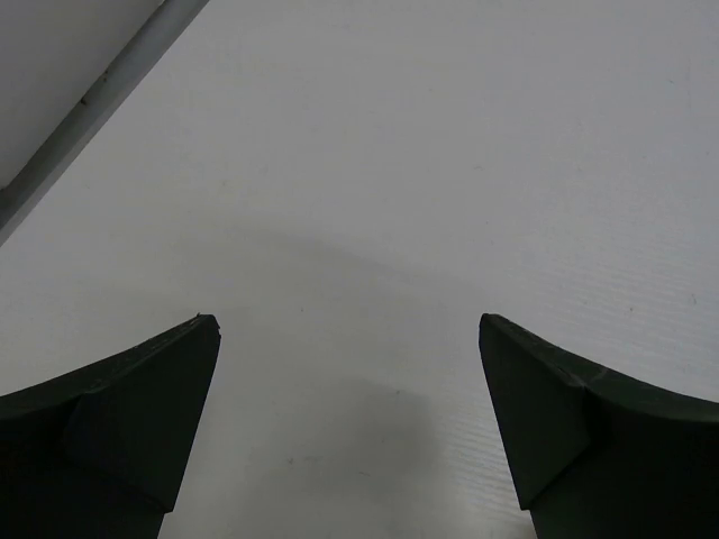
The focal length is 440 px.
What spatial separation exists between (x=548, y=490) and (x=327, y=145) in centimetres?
22.4

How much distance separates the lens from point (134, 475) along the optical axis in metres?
0.097

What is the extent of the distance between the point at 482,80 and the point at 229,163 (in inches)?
6.95

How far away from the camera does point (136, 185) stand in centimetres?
25.7

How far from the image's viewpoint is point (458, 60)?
0.307 meters

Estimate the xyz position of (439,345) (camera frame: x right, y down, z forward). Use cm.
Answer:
(3.6, 3.2, 20.5)

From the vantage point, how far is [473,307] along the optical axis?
8.44 inches

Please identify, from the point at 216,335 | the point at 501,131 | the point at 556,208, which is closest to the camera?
the point at 216,335

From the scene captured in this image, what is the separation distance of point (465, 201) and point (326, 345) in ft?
0.368

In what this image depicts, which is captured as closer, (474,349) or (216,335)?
(216,335)

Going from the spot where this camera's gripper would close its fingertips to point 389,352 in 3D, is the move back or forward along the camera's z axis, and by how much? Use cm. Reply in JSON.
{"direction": "forward", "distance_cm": 5.4}

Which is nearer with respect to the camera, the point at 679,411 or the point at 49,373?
the point at 679,411

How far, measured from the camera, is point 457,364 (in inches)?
7.89

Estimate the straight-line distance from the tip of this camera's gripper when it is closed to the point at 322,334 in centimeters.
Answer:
6.2

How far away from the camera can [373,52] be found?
1.028 feet

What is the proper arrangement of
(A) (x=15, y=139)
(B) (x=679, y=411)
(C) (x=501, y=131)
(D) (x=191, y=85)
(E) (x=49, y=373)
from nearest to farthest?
(B) (x=679, y=411), (E) (x=49, y=373), (C) (x=501, y=131), (D) (x=191, y=85), (A) (x=15, y=139)

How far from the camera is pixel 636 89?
288 mm

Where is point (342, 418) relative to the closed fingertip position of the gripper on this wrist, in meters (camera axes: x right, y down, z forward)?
(-0.003, 0.045, 0.040)

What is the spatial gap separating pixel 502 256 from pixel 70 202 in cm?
24.5

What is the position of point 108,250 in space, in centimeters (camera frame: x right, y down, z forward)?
(-13.7, -1.3, 23.5)

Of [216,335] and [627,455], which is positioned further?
[216,335]

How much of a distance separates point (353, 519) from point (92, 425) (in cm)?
12.0

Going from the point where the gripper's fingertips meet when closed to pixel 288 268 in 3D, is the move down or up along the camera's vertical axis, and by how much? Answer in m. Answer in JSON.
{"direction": "up", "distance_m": 0.020}

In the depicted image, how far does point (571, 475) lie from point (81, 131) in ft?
1.085

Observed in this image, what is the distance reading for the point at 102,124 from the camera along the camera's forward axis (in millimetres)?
283

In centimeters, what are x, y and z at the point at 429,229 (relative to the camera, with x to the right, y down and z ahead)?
(3.6, -2.5, 23.7)

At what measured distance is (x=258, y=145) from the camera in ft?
0.887
